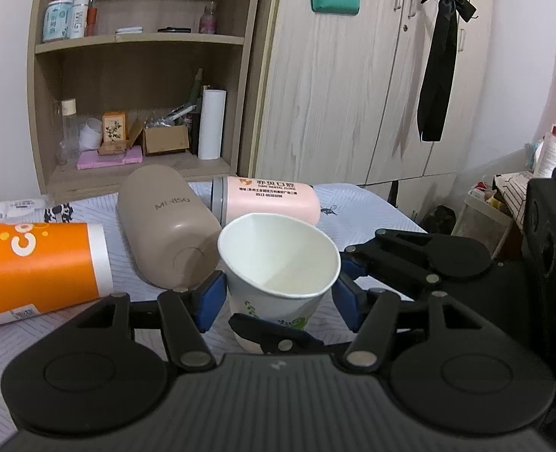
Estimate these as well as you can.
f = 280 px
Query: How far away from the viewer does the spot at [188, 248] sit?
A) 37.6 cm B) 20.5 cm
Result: B
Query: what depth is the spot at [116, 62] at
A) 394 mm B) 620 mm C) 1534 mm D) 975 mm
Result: B
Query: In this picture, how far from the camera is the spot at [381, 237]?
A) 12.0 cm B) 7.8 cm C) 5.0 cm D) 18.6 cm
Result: D
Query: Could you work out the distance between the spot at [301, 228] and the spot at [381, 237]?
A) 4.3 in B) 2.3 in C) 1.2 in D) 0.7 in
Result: B
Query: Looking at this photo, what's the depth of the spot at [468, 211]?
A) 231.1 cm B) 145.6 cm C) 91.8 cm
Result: C
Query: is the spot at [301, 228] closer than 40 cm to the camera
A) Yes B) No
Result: A
